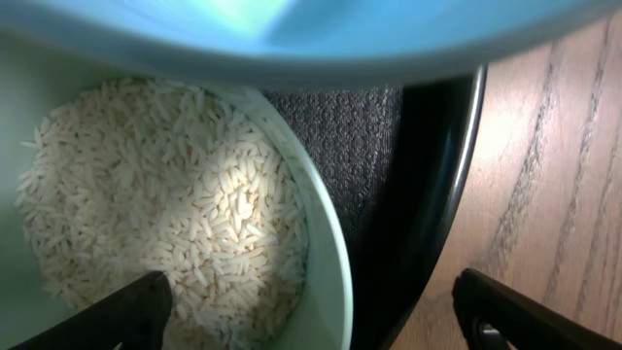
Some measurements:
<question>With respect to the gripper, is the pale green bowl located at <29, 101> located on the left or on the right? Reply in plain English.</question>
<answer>To bring the tool in line with the pale green bowl located at <29, 101>, nudge it left.</answer>
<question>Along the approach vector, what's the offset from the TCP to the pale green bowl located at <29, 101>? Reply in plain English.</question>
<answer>The approach depth from the fingertips to the pale green bowl located at <29, 101> is about 18 mm.</answer>
